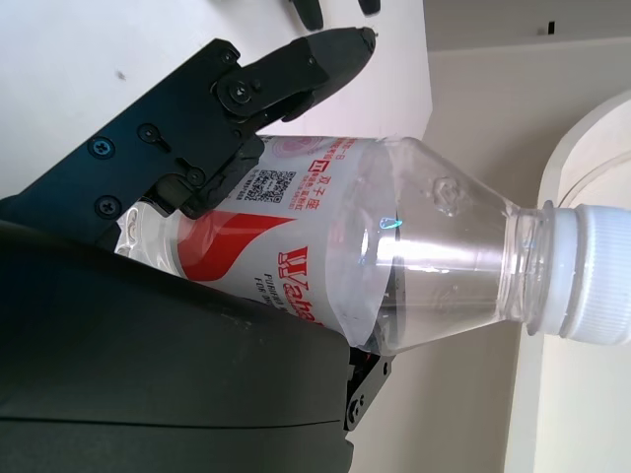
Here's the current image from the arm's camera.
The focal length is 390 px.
**Question:** Tell me how far into the scene point (27, 92) sits, measured from the camera. Answer in inches. Number only.
**Answer:** 7.4

**Question:** Distance from point (155, 67) to point (27, 92)? Answer in inches. Number only.
**Answer:** 3.2

**Question:** Estimate the camera's range to point (144, 66). Answer in inches. Number only.
**Answer:** 9.6

**Question:** Which is the more distant of point (59, 18) and point (169, 38)?
**Answer:** point (169, 38)

**Question:** How big is the depth gap between point (155, 67) and point (29, 91)? Answer in inches. Number only.
**Answer:** 2.4

**Question:** What's the camera's distance to point (99, 119)? Answer in inches. Number only.
**Answer:** 8.8

